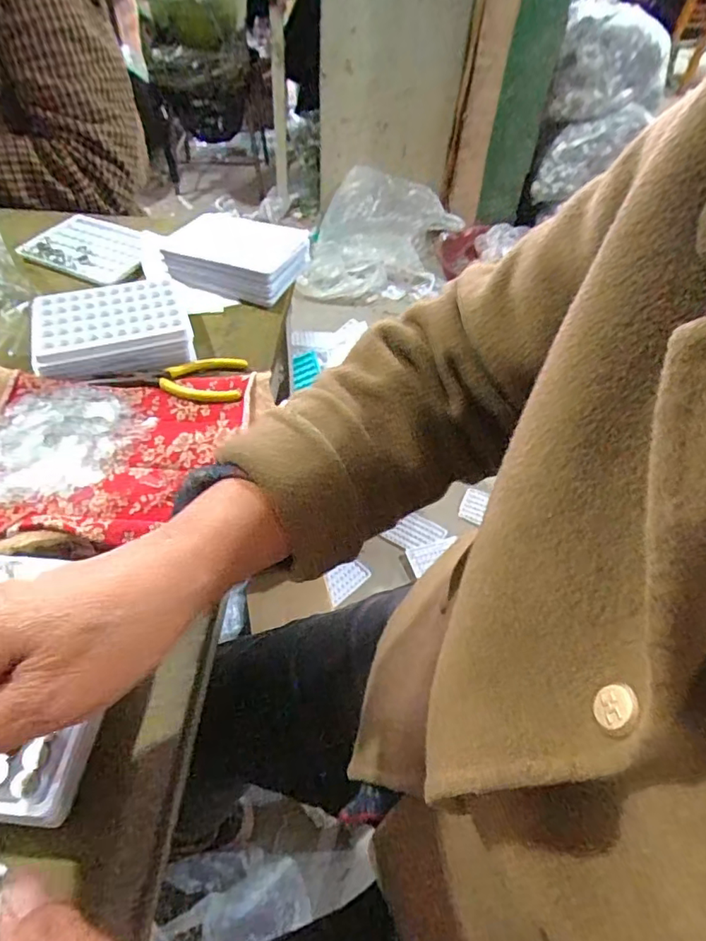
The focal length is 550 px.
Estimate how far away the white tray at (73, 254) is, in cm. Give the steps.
Opposite edges: (33, 237), (140, 269)
Actual size ≈ 12.1 cm
Size in the image = √((140 - 33)² + (269 - 237)²) = 112 px
Depth = focal length × actual size / size in the image = 550 × 12.1 / 112 = 59.4 cm
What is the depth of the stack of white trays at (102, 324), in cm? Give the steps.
Opposite edges: (30, 341), (191, 324)
Actual size ≈ 14.1 cm
Size in the image = √((191 - 30)² + (341 - 324)²) = 162 px
Depth = focal length × actual size / size in the image = 550 × 14.1 / 162 = 47.9 cm
